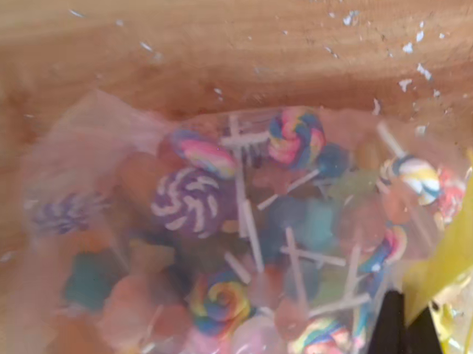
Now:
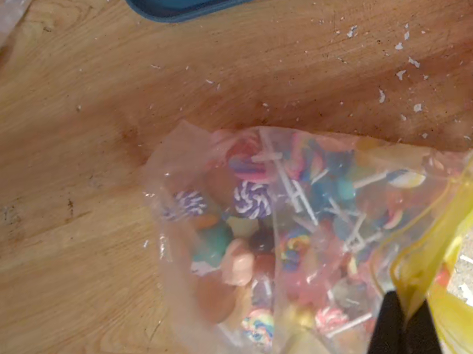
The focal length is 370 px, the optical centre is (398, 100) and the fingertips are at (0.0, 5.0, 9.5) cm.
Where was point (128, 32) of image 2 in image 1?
out of view
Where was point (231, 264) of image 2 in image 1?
[116, 312]
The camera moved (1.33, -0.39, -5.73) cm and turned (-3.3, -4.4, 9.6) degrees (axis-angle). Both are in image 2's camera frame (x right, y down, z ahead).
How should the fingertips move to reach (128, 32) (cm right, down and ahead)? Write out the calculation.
Match in image 1: out of view, so can't triangulate
Depth by eye ~ 25.5 cm
Right of the camera ~ -18.7 cm
Down from the camera ~ -4.4 cm
Offset = (right, down, depth) - fingertips = (-18.7, -4.4, 25.5) - (0.0, 5.0, 9.5) = (-18.7, -9.4, 16.0) cm
Between the fingers? no
